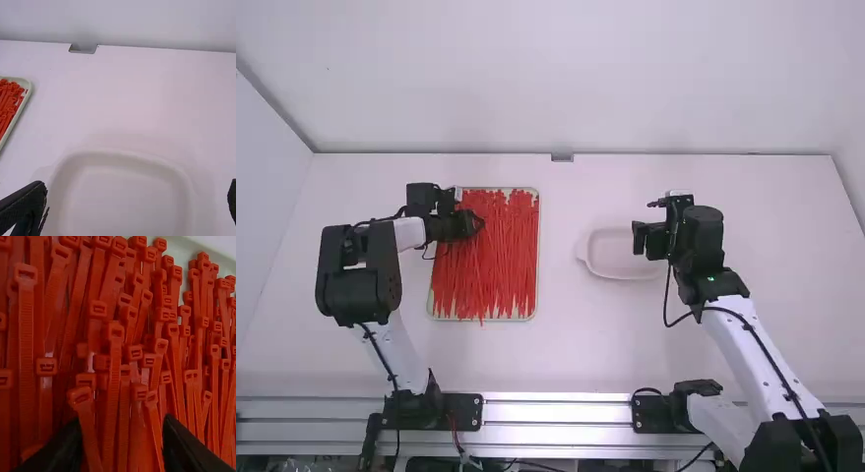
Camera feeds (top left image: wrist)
Prompt: need to line the fingers up with the white dish located at (121, 155), which way, left or right?
Response: Should be left.

Prompt: How much farther forward along the tool axis is the white dish located at (121, 155) than the fingertips in millimetres? No need to be exact.
Response: Roughly 155 mm ahead of the tips.

